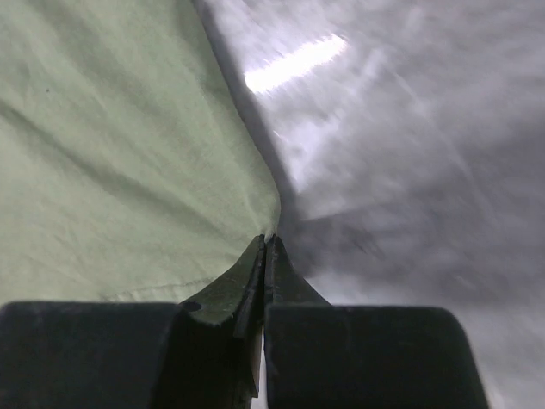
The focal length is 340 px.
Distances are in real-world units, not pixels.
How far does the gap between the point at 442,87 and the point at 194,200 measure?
11.0 centimetres

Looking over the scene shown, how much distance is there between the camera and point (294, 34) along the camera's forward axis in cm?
11.7

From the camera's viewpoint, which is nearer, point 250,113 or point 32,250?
point 250,113

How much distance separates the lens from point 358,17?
0.350 ft

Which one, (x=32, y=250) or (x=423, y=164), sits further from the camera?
(x=32, y=250)

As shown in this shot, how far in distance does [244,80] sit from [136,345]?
117 millimetres

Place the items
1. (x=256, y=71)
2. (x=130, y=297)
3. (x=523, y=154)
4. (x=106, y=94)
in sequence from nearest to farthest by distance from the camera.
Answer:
(x=523, y=154)
(x=256, y=71)
(x=106, y=94)
(x=130, y=297)

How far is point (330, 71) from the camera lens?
11.7 centimetres

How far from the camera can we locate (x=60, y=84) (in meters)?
0.166

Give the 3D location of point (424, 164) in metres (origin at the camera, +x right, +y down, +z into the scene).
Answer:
(0.053, -0.014, 0.115)

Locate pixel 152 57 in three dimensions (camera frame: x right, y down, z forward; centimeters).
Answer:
(-4.9, -6.0, 13.8)

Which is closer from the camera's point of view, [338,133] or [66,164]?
[338,133]

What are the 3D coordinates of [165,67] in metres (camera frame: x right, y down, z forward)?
(-0.043, -0.056, 0.138)

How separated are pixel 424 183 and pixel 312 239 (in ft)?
0.169

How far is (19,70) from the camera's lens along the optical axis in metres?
0.174

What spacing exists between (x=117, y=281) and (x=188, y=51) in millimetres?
152

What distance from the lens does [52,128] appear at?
0.181 meters

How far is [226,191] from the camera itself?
14.9 cm

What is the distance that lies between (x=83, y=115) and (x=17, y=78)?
0.046 metres

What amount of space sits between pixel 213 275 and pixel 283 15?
0.403 feet

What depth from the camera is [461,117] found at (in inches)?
4.15

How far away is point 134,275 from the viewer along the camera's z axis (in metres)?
0.204

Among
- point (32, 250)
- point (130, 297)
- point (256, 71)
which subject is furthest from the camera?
point (32, 250)
